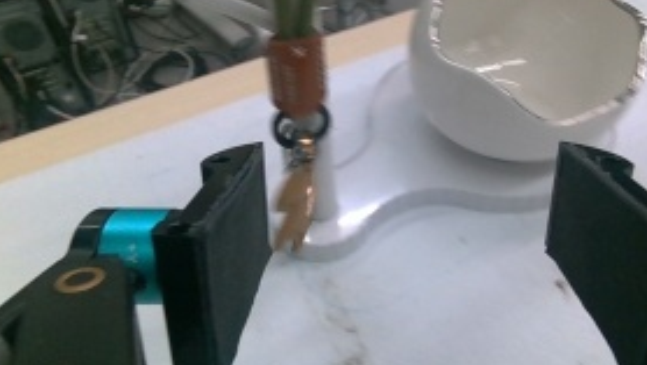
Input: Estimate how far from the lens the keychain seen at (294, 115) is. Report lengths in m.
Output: About 0.224 metres.
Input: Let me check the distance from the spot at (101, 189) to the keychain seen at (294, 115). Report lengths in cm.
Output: The distance is about 17.8 centimetres.
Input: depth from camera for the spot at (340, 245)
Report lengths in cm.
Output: Roughly 28.1 centimetres from the viewpoint.
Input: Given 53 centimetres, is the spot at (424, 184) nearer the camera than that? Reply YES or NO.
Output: YES
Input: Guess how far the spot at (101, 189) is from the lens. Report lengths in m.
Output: Around 0.340 metres.
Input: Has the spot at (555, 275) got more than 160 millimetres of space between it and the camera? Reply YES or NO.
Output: YES
